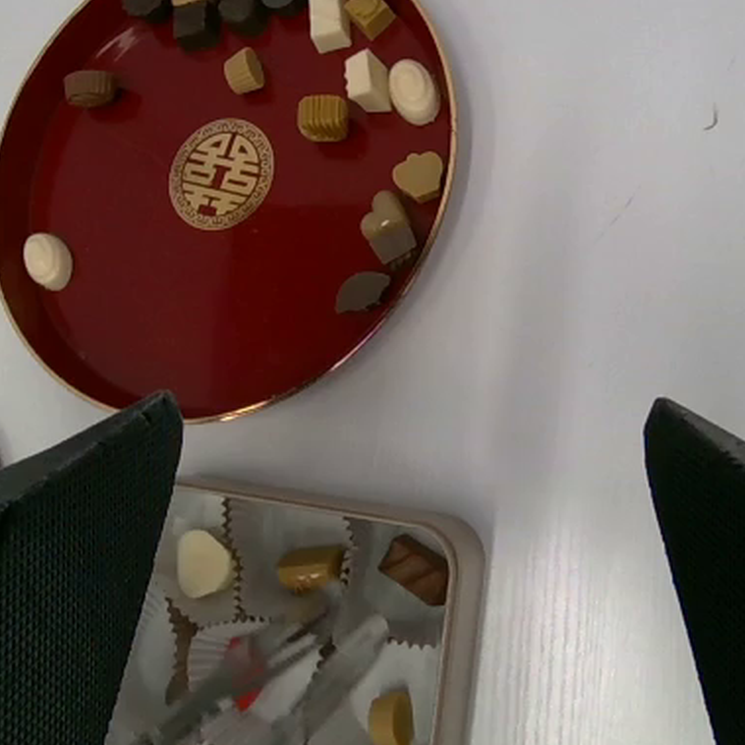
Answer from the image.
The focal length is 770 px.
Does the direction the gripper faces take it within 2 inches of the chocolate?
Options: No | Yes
No

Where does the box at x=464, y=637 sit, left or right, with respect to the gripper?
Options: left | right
right

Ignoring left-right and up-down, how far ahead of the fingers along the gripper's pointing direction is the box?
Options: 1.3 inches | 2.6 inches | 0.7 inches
1.3 inches

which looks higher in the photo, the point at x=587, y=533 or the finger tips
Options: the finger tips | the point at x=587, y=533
the finger tips

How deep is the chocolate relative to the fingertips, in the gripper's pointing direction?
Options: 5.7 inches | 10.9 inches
10.9 inches

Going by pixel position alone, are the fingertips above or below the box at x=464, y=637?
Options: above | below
above

